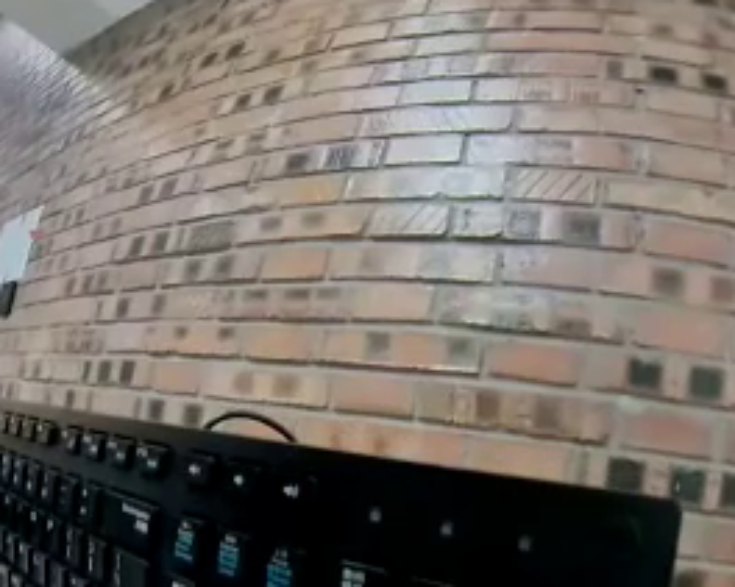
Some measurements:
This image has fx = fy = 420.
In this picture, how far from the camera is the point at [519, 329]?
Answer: 48.3 centimetres
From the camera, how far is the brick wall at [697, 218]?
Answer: 45.1 centimetres
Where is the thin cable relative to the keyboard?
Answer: It loops up from behind the keyboard's back edge, in front of the bricks.
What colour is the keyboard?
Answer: The keyboard is black.
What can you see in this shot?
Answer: A keyboard, a brick wall, a thin cable and part of a pale object at the left edge.
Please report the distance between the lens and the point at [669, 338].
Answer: 40.8 centimetres
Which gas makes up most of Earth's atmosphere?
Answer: Nitrogen
